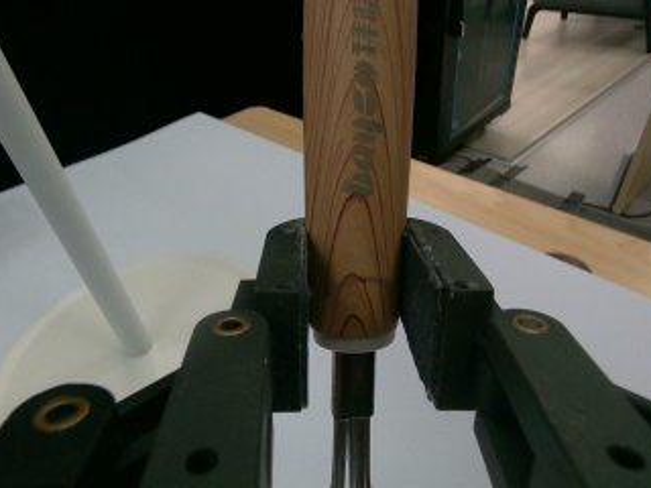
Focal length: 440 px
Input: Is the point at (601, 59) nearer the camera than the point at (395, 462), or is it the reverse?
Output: The point at (395, 462) is closest.
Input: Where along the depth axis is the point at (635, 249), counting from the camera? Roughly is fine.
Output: It's about 0.4 meters away.
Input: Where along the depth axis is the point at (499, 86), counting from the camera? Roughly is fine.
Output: Maybe 2.0 meters.
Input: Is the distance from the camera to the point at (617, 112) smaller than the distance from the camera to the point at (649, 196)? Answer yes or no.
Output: No.
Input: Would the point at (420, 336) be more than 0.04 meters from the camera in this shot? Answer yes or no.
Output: Yes.
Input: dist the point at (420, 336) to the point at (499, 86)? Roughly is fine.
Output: Looks like 2.2 meters.
